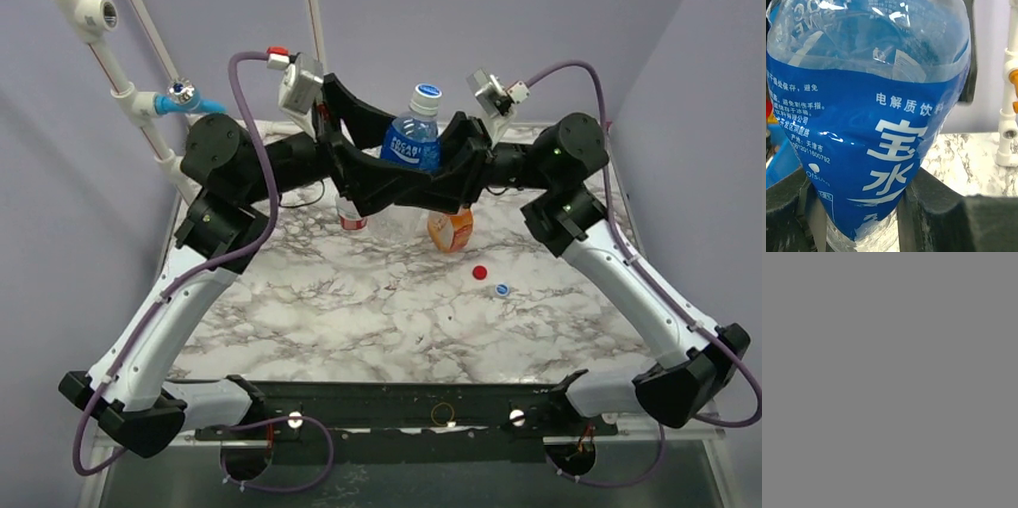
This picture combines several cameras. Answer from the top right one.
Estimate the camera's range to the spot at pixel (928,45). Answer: Approximately 2.5 in.
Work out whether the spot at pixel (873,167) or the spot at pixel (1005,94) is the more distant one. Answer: The farther one is the spot at pixel (1005,94).
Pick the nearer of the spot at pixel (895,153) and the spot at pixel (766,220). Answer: The spot at pixel (766,220) is in front.
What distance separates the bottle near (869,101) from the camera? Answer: Roughly 2.7 in from the viewpoint.
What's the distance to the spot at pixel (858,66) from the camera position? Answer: 2.6 in.
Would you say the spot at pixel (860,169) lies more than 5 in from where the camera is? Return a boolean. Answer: False
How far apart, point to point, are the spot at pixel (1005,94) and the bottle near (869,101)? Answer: roughly 21.8 in
